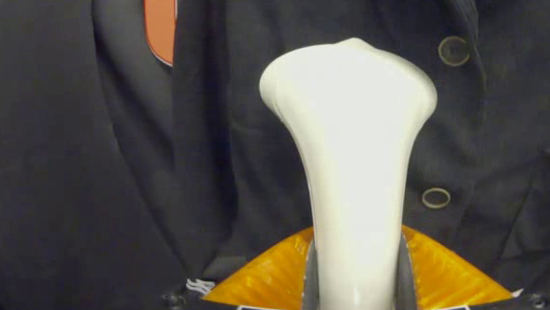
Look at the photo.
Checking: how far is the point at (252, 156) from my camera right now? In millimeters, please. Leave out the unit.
231
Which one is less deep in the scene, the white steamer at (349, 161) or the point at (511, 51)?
white steamer at (349, 161)
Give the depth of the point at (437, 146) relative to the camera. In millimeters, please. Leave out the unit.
192
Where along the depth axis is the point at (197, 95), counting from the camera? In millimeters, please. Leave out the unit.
242
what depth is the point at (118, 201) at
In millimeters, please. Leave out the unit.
868
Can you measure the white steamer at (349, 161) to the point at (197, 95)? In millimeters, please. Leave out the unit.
165
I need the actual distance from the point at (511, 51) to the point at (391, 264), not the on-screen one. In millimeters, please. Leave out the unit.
177
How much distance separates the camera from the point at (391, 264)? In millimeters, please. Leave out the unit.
107
